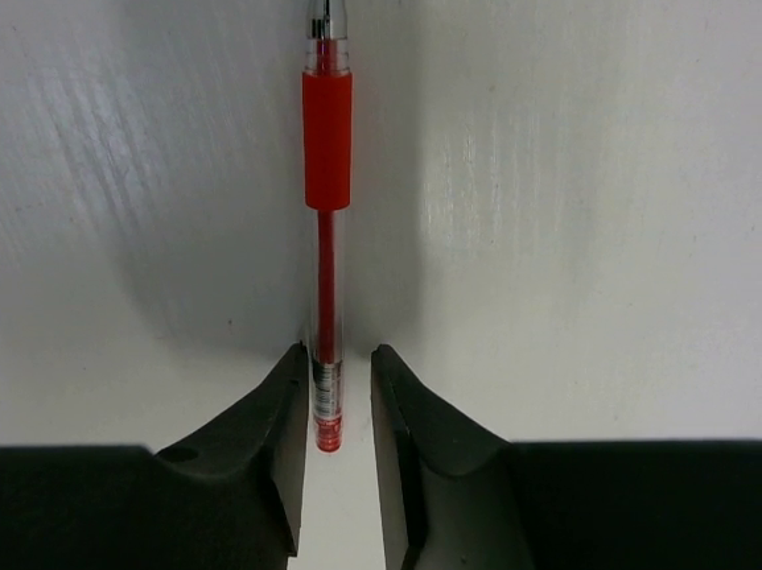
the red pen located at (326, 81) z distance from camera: 0.105 m
